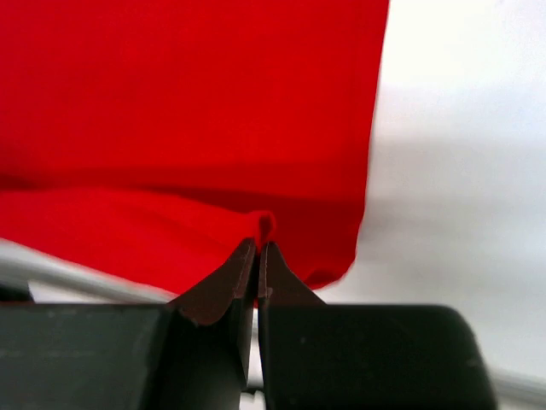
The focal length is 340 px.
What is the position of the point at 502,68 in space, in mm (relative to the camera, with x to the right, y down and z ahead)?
(145, -89, 209)

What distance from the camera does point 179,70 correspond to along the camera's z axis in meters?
0.273

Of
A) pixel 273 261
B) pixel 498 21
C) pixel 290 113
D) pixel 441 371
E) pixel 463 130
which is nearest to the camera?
pixel 441 371

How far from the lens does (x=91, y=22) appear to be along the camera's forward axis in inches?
10.76

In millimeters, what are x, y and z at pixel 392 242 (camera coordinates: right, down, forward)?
(101, 27, 283)

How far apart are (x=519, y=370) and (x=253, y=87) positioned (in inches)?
13.16

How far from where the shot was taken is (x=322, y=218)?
0.286m

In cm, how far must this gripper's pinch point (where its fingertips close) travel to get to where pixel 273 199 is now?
14.4

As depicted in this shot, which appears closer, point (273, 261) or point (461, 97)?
point (273, 261)

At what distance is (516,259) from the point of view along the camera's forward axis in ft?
0.834

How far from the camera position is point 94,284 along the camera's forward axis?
454 mm

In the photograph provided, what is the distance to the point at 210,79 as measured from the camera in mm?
269

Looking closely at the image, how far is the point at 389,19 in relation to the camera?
21.8 centimetres

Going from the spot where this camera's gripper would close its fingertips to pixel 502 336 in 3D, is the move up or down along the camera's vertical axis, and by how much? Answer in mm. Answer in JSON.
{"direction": "down", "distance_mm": 93}

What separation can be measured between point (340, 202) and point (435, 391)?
0.831 feet

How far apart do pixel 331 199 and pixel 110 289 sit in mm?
334

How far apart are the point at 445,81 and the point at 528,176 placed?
88mm

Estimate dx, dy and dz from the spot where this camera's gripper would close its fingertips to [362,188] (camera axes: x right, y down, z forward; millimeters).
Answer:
(78, -34, 122)

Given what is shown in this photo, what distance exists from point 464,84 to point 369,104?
62mm

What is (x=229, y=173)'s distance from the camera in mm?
296

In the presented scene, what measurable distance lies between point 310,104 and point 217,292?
0.203 meters

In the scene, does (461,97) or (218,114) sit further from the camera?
(218,114)

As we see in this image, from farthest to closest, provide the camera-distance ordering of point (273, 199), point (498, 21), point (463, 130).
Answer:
point (273, 199) > point (463, 130) > point (498, 21)

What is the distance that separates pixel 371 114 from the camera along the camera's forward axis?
9.72 inches

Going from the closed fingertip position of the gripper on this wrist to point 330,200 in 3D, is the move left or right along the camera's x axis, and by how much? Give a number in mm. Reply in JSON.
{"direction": "right", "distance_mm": 54}

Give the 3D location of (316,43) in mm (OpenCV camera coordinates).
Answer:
(31, -119, 238)

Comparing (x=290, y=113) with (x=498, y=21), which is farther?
(x=290, y=113)
